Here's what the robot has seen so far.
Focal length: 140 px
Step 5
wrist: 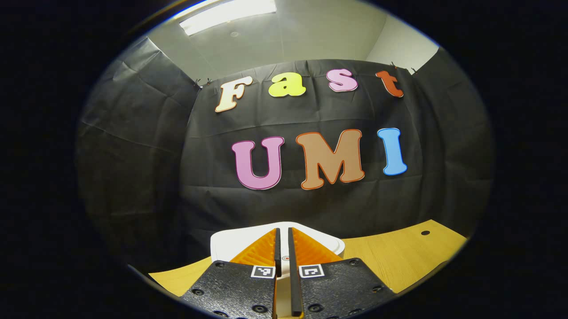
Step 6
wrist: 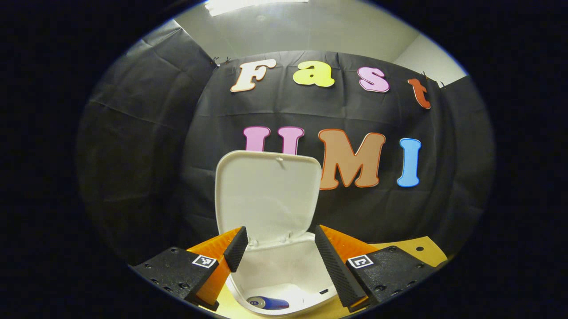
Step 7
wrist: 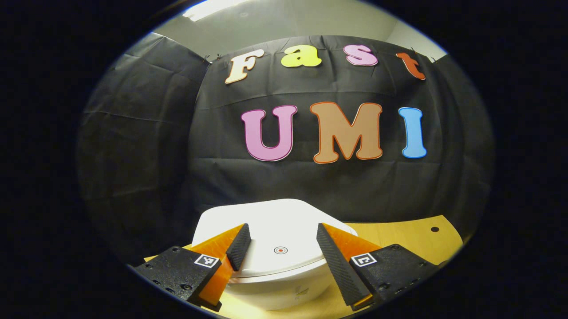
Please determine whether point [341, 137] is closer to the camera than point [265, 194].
Yes.
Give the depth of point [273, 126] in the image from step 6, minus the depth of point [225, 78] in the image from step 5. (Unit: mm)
-231
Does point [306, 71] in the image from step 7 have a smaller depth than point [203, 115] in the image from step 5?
Yes.
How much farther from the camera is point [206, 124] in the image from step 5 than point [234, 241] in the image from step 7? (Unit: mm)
695
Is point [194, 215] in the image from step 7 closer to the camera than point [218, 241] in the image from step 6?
No.
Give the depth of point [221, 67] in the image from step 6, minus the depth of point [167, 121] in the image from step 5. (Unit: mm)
160
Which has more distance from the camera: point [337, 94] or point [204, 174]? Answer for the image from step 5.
point [204, 174]
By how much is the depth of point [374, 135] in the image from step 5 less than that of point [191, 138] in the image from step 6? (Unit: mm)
129
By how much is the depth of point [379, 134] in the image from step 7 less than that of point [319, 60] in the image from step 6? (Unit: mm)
114
